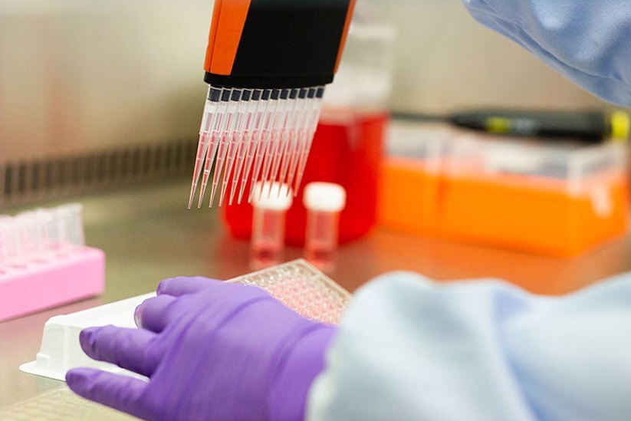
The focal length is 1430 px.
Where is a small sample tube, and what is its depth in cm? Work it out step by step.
Pixel: (322, 222)
Opposite edges: (320, 268), (325, 181)
Size in the image = √((325 − 320)² + (268 − 181)²) = 87 px
Real size ≈ 5.8 cm
Depth = focal length × real size / size in the image = 1430 × 5.8 / 87 = 95.3 cm
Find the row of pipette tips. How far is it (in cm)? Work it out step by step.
Pixel: (254, 139)
Opposite edges: (189, 195), (323, 91)
Size in the image = √((323 − 189)² + (195 − 91)²) = 170 px
Real size ≈ 8.7 cm
Depth = focal length × real size / size in the image = 1430 × 8.7 / 170 = 73.2 cm
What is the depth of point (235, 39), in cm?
68.8
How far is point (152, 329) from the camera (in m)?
0.63
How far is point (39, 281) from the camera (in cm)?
79.3
